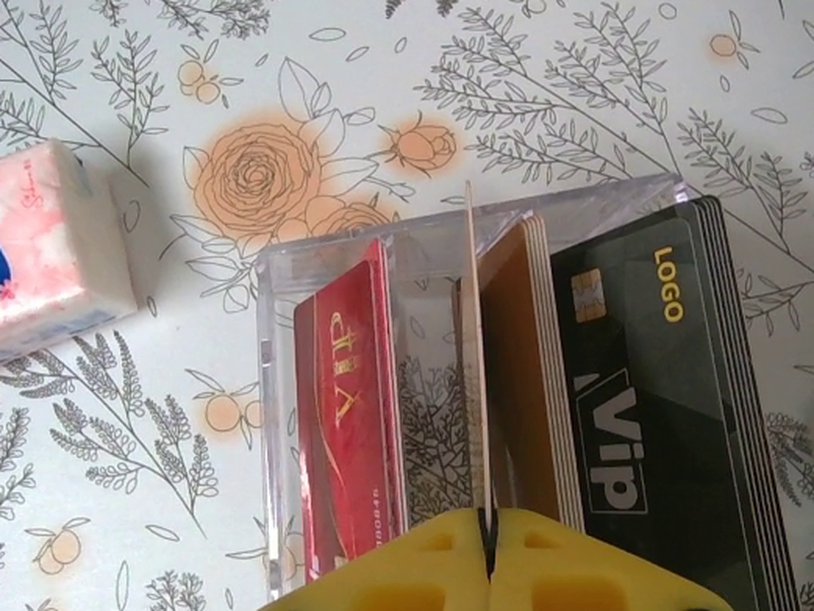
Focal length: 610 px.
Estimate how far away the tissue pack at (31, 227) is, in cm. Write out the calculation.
Real size: about 5.7 cm
Edge pixels: (15, 153), (58, 342)
Size in pixels = sqrt((58 - 15)^2 + (342 - 153)^2) = 194 px
Distance = focal length * real size / size in pixels = 610 * 5.7 / 194 = 17.9 cm
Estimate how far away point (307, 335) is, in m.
0.17
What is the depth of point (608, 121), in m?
0.20
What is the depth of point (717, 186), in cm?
19.6
